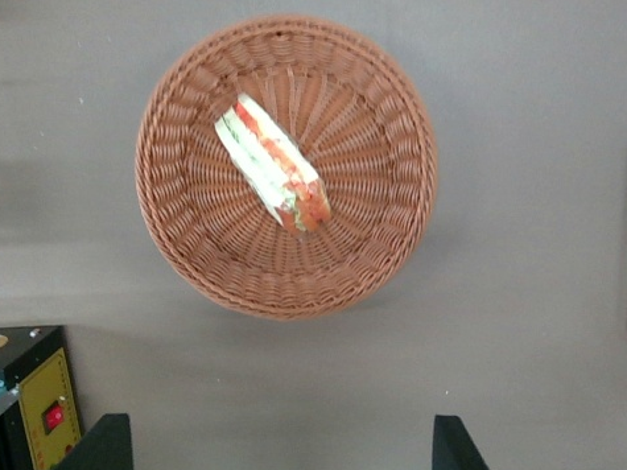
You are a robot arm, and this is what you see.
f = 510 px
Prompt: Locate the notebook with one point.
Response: The camera can't see the notebook from here.

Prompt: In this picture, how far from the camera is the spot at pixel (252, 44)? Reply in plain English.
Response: It's 19.4 in away.

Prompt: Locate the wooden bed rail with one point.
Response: I can't tell, because I don't see any wooden bed rail.

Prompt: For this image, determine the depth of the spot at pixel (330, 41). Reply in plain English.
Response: It's roughly 19.0 in from the lens.

